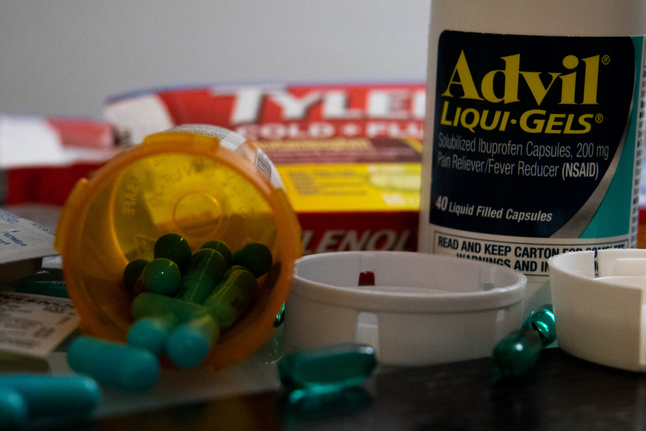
The camera sees the two-tone green capsule seen at 177,327 at a depth of 163 mm.
To fit around the spilled pill seen at 114,363, the fingers should spread 6 mm.
For the green capsule seen at 327,367, the width is 6 mm.
